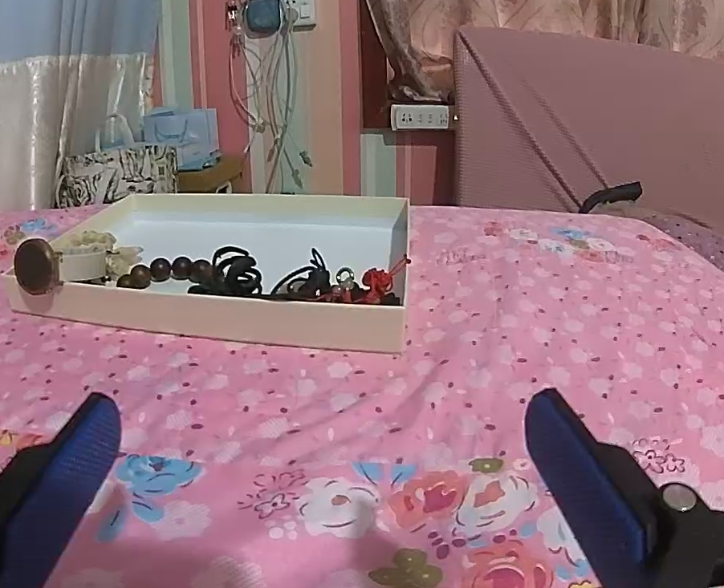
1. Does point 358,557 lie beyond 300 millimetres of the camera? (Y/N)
N
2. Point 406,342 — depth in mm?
326
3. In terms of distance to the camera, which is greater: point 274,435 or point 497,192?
point 497,192
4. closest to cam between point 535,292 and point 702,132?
point 535,292
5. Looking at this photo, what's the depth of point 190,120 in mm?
1071
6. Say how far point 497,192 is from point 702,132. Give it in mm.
580
